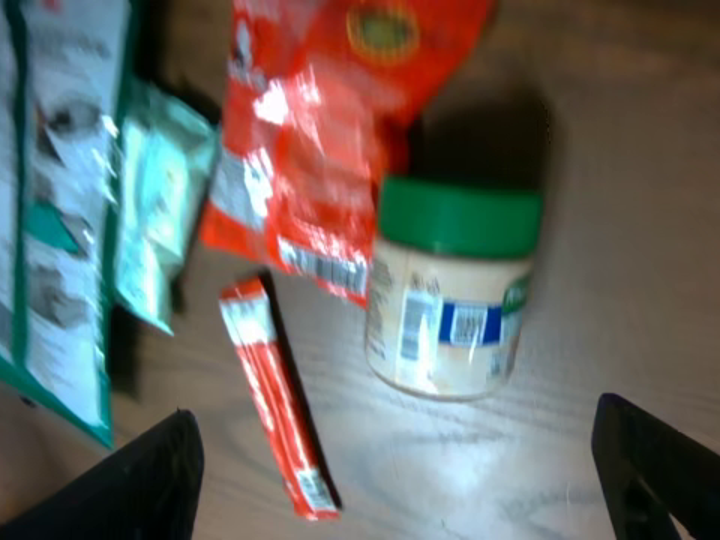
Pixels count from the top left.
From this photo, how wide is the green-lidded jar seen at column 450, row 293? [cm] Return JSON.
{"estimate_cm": 6.1}

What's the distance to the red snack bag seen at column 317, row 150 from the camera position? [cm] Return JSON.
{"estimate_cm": 20.6}

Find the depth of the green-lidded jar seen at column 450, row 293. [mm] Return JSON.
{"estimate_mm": 177}

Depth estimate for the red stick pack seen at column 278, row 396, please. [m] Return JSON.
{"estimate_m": 0.278}

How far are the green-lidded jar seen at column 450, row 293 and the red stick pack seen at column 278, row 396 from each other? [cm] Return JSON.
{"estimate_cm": 14.7}

